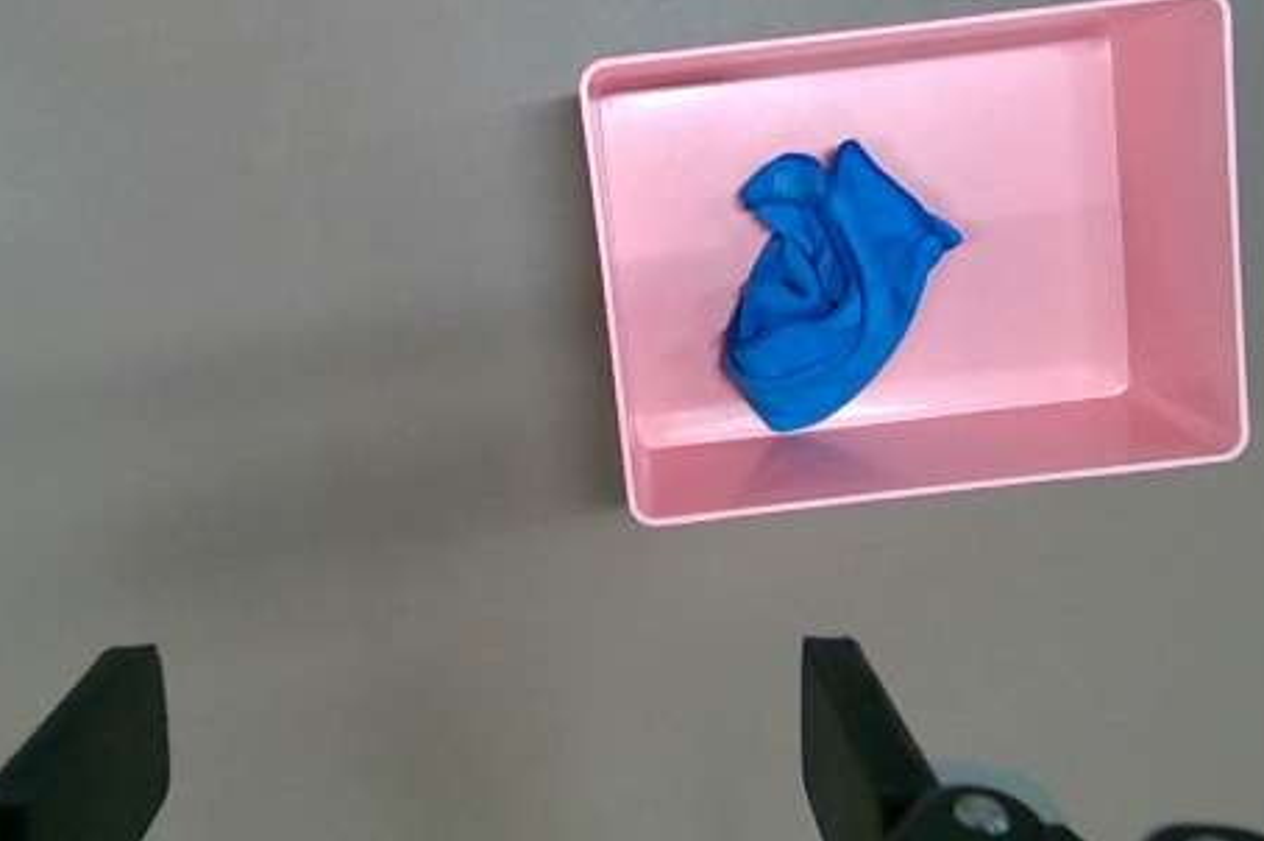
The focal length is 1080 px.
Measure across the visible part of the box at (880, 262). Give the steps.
Actual span ≈ 33.3 cm
Edge pixels: (606, 295), (1237, 221)
Span in pixels = √((1237 - 606)² + (295 - 221)²) = 635 px
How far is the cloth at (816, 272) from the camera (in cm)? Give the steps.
Actual span ≈ 14.3 cm
Edge pixels: (730, 371), (895, 183)
Span in pixels = √((895 - 730)² + (371 - 183)²) = 250 px
Depth = focal length × actual span / span in pixels = 1080 × 14.3 / 250 = 61.8 cm
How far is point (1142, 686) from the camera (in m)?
0.67
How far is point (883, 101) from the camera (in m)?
0.62
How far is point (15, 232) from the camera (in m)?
0.64
